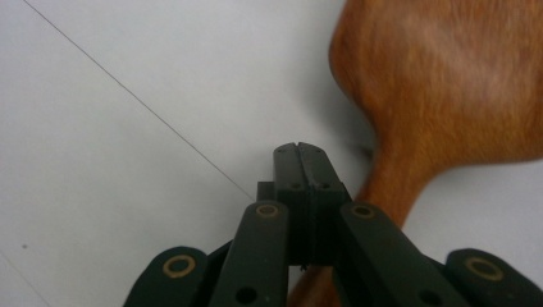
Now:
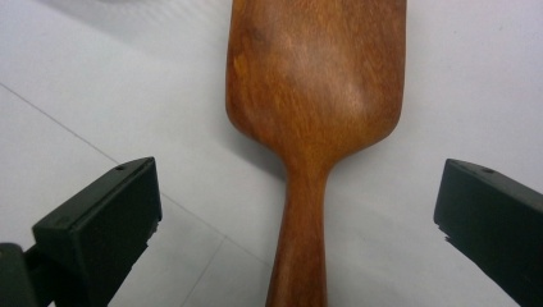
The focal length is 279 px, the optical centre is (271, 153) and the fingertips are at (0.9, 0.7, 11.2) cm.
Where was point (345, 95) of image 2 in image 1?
[513, 81]
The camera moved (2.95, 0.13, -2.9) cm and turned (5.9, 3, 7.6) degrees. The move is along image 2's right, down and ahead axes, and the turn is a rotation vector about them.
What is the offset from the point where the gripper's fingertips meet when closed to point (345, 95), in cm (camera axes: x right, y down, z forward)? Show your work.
Same point in image 1: (513, 81)
Lens distortion: small
Without the rotation = (513, 81) rotated by (-5.9, -3, -7.6) degrees = (474, 85)
Parallax in x = 474 - 345 = 129 px
Pixels from centre = 474 - 271 = 203 px
Depth = (focal length · move right - pixels from centre · move ahead) / parallax = (279 · 2.95 - 203 · (-2.9)) / 129 = (823.05 - (-588.7)) / 129 = 1411.75 / 129 = 10.9 cm
Right of the camera = (x - centre x) · depth / focal length = (345 - 271) · 10.9 / 279 = 2.9 cm
Down from the camera = (y - centre y) · depth / focal length = (95 - 153) · 10.9 / 279 = -2.3 cm
From the fingertips = (right, down, depth) - fingertips = (2.9, -2.3, 10.9) - (0.9, 0.7, 11.2) = (2.0, -3.0, -0.3) cm
Between the fingers? no
